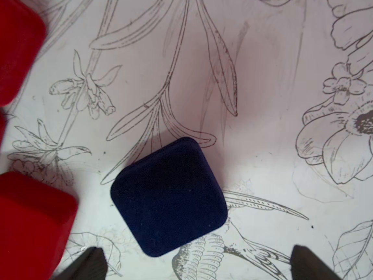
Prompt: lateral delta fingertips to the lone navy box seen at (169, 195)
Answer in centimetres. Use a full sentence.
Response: Seen from the wrist camera, the lone navy box seen at (169, 195) is offset from the fingertips by 1.7 cm to the left.

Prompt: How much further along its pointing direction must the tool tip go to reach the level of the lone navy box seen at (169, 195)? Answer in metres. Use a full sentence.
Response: The gripper's remaining advance to be level with the lone navy box seen at (169, 195) is 0.036 m.

